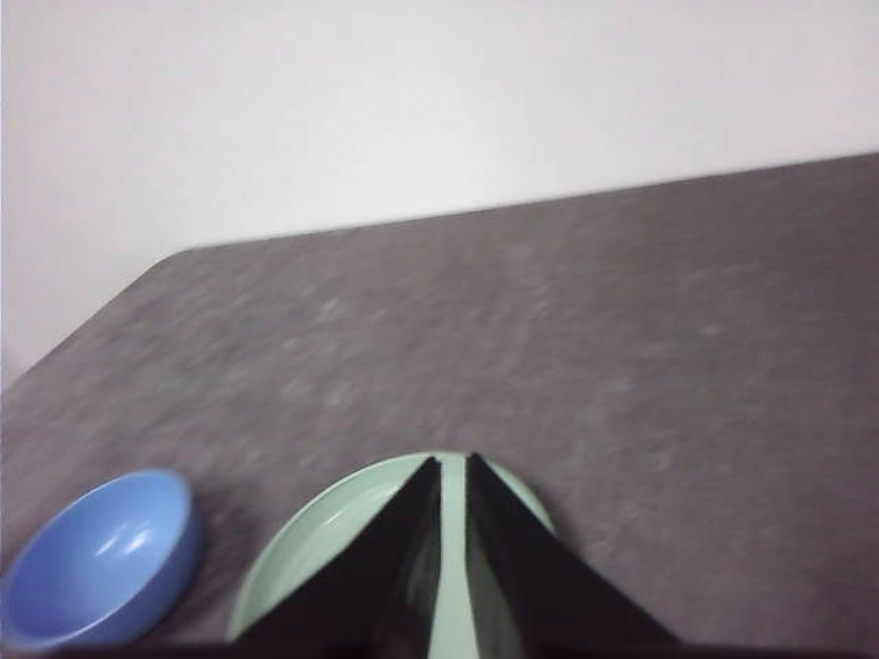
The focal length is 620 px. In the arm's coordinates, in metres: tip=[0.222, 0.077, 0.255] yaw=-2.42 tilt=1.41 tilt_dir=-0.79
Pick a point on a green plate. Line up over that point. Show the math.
Green plate: pixel (323, 542)
Where the gripper would land: below the picture
Offset right in the picture ≈ -0.168 m
Offset up in the picture ≈ 0.197 m
Picture right, in the arm's axes = (cos(yaw), sin(yaw)) = (cos(-2.42), sin(-2.42)) = (-0.751, -0.661)
Picture up, in the arm's axes = (-sin(yaw), cos(yaw)) = (0.661, -0.751)
Move = offset right × picture right + offset up × picture up = -0.168 × (-0.751, -0.661) + 0.197 × (0.661, -0.751) = (0.256, -0.037) m
Goal = tip + move = (0.222, 0.077) + (0.256, -0.037) = (0.478, 0.040) m
Distance to move = √(0.256² + (-0.037)²) = 0.259 m
Already lined up (within 0.02 m)? 0.259 ≥ 0.02, so no
